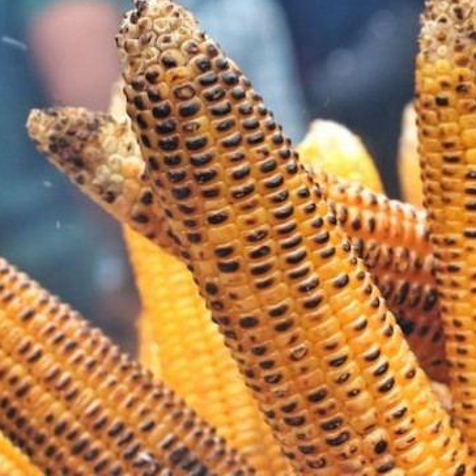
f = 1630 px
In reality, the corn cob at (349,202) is 0.05 metres wide.
